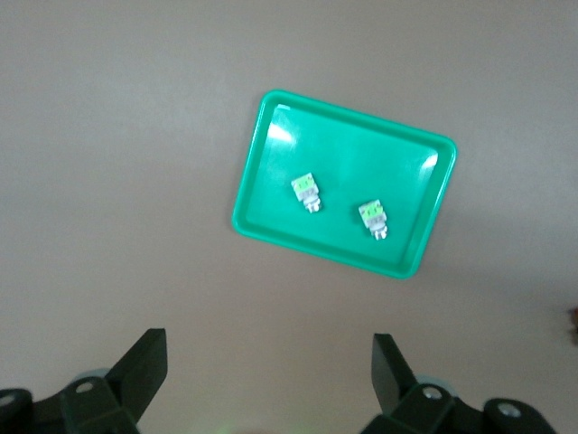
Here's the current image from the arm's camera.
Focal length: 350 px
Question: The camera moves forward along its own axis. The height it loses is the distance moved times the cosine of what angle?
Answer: approximately 10 degrees

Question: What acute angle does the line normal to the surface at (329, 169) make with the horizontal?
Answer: approximately 90 degrees

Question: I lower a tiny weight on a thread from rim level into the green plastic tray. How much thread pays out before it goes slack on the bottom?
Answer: approximately 26 millimeters

